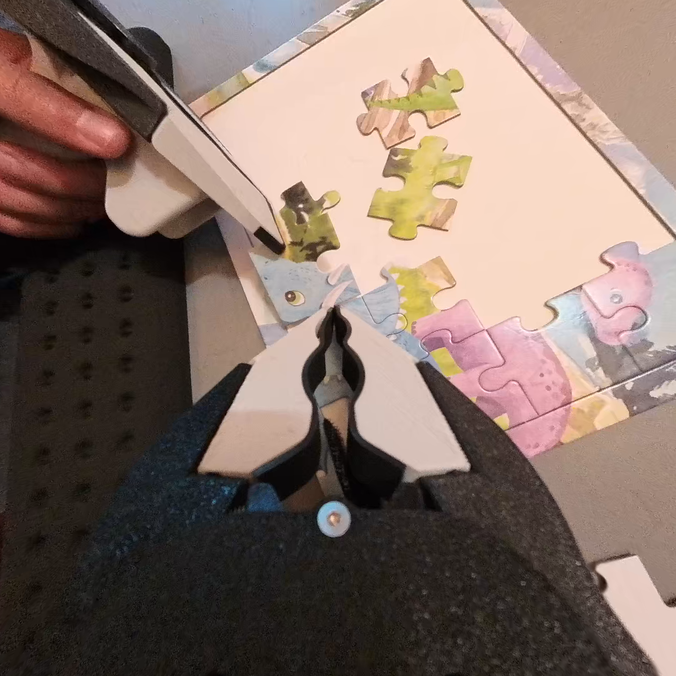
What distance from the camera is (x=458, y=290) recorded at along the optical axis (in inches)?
5.85

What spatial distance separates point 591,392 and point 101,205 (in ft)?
0.897

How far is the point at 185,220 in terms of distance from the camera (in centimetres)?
15.8

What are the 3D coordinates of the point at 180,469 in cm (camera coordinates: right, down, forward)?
(-3.5, 3.0, 6.4)

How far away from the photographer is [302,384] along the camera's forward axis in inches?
3.41

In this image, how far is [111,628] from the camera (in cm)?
4.0

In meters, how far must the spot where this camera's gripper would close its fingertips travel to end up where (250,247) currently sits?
0.075

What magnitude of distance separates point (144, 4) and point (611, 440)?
0.459m

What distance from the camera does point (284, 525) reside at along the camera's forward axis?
0.051m

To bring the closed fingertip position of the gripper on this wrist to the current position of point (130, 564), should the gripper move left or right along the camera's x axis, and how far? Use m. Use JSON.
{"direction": "left", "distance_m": 0.035}

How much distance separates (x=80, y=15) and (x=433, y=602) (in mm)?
194

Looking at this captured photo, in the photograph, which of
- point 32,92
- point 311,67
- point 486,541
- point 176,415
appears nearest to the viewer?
point 486,541

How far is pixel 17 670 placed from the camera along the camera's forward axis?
0.135 metres

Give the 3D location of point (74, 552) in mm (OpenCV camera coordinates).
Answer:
(-133, 108, 143)

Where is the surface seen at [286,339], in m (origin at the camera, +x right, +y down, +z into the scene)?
(-0.020, 0.001, 0.107)

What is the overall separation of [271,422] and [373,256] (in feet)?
0.384

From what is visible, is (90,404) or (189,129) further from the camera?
(90,404)

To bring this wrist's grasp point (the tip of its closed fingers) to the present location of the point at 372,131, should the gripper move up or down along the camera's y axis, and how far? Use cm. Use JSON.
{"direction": "up", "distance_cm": 11.4}

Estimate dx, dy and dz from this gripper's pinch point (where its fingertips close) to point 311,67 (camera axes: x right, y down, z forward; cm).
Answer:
(-1.7, -17.1, 4.3)

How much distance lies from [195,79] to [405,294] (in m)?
0.236

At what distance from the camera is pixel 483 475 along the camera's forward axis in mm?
62

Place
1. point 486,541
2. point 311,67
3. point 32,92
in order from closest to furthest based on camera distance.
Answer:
point 486,541 → point 32,92 → point 311,67

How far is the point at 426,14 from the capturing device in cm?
18.2

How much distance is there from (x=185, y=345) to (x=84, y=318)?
0.059 meters

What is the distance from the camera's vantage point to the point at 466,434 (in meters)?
0.071

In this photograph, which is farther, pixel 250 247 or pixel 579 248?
pixel 250 247

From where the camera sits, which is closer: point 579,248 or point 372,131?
point 579,248
